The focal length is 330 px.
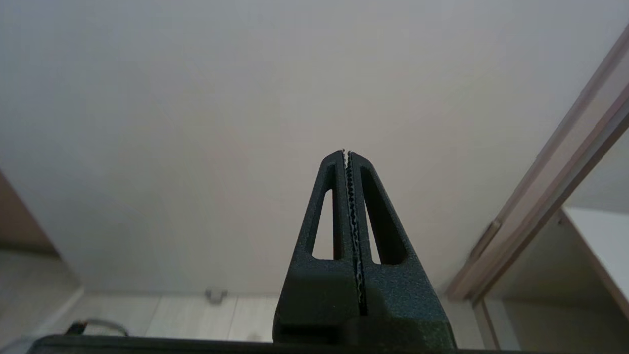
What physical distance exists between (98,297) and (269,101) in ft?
2.327

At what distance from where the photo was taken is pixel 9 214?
2.656ft

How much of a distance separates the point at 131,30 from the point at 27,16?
0.123m

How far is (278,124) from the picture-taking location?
50.0cm

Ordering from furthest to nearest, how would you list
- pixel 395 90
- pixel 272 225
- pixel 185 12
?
1. pixel 272 225
2. pixel 395 90
3. pixel 185 12

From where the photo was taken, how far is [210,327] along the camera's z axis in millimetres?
769

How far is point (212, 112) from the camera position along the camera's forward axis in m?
0.486

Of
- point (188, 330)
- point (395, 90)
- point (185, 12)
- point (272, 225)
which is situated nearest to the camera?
point (185, 12)

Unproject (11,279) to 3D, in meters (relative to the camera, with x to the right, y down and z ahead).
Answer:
(-0.772, 0.262, 0.820)

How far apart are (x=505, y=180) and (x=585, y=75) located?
7.84 inches

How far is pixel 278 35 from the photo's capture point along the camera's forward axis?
41.5 centimetres

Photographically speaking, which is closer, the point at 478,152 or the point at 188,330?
the point at 478,152

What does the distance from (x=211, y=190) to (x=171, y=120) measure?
14.9 cm

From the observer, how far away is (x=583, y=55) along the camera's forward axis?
0.433 metres

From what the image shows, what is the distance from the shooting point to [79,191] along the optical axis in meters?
0.586

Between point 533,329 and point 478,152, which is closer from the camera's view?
point 478,152

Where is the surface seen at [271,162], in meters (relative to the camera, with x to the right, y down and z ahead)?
(-0.072, -0.025, 0.547)

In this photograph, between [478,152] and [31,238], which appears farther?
[31,238]

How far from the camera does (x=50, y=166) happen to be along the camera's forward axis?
0.548 metres

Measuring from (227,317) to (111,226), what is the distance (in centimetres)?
34.1

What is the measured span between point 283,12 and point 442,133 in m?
0.297

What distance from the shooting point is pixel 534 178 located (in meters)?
0.563

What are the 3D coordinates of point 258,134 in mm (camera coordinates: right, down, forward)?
(-87, -67, 512)
